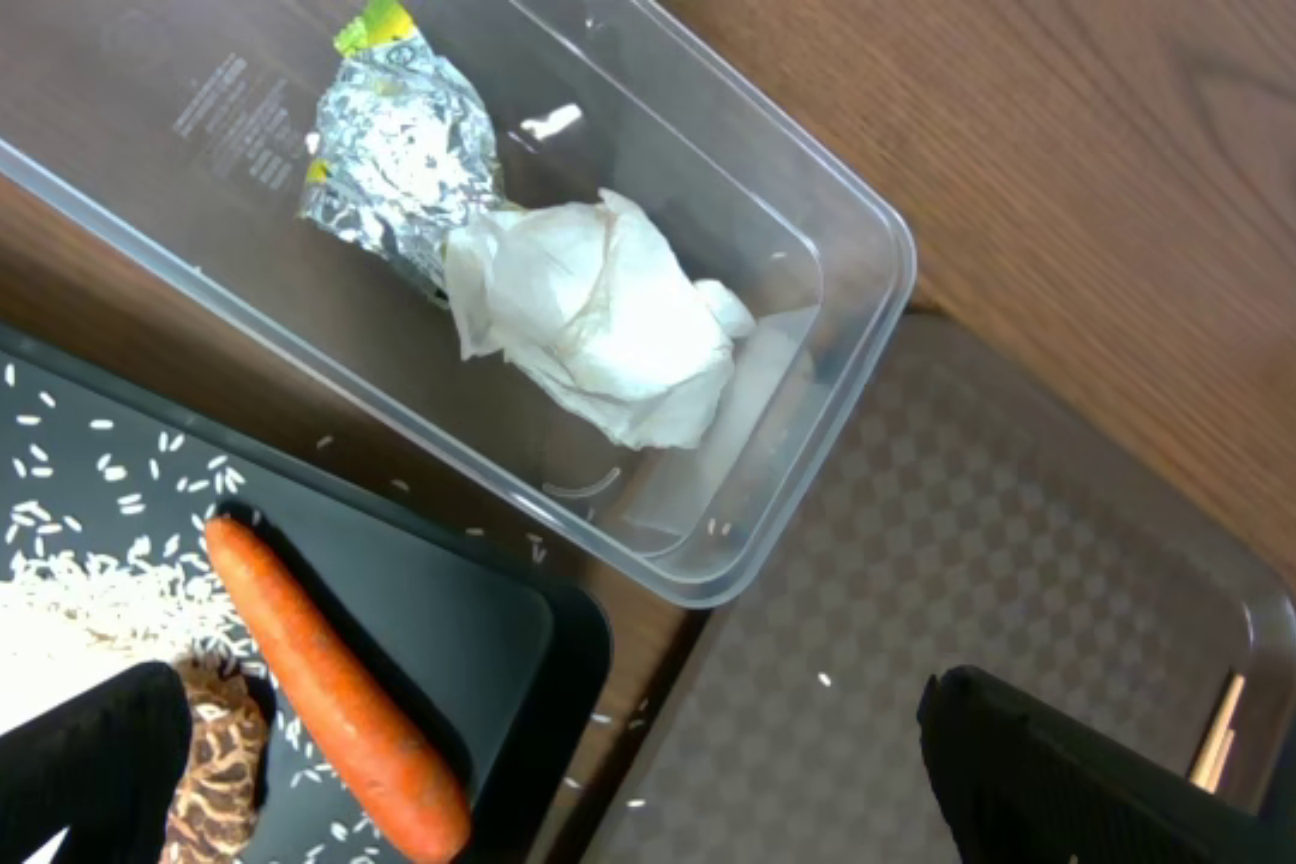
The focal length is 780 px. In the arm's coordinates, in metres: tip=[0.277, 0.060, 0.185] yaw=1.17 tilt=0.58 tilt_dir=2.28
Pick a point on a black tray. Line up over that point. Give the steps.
Black tray: pixel (478, 637)
Going straight down, the gripper lands at: (404, 553)
Gap right in the picture ≈ 0.028 m
Gap up in the picture ≈ -0.032 m
Picture right, in the arm's axes = (cos(yaw), sin(yaw)) = (cos(1.17), sin(1.17)) = (0.390, 0.921)
Picture up, in the arm's axes = (-sin(yaw), cos(yaw)) = (-0.921, 0.390)
Move = gap right × picture right + gap up × picture up = 0.028 × (0.390, 0.921) + (-0.032) × (-0.921, 0.390) = (0.040, 0.013) m
New position = tip + move = (0.277, 0.060) + (0.040, 0.013) = (0.317, 0.073) m
Distance to move = √(0.040² + 0.013²) = 0.042 m
Lined up before moving (within 0.02 m)? 0.042 ≥ 0.02, so no
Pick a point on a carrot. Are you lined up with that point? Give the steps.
Carrot: pixel (394, 771)
Going straight down, the gripper lands at: (404, 553)
Gap right in the picture ≈ -0.004 m
Gap up in the picture ≈ -0.069 m
Picture right, in the arm's axes = (cos(yaw), sin(yaw)) = (cos(1.17), sin(1.17)) = (0.390, 0.921)
Picture up, in the arm's axes = (-sin(yaw), cos(yaw)) = (-0.921, 0.390)
Move = gap right × picture right + gap up × picture up = -0.004 × (0.390, 0.921) + (-0.069) × (-0.921, 0.390) = (0.062, -0.031) m
New position = tip + move = (0.277, 0.060) + (0.062, -0.031) = (0.339, 0.029) m
Distance to move = √(0.062² + (-0.031)²) = 0.069 m
Lined up (within 0.02 m)? 0.069 ≥ 0.02, so no
